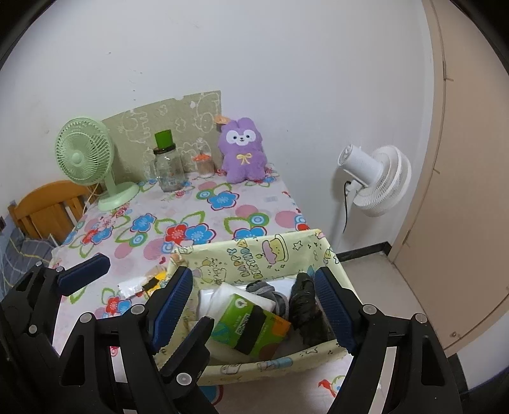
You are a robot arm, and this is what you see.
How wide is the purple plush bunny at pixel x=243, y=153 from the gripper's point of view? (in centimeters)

12.9 centimeters

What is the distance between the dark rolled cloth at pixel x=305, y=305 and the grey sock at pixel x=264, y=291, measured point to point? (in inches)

2.3 inches

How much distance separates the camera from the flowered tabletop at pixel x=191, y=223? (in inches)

17.2 inches

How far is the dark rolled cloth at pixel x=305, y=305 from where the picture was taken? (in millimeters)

195 millimeters

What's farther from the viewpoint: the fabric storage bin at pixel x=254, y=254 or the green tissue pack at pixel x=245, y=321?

the fabric storage bin

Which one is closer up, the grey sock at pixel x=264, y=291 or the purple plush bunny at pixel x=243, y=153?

the grey sock

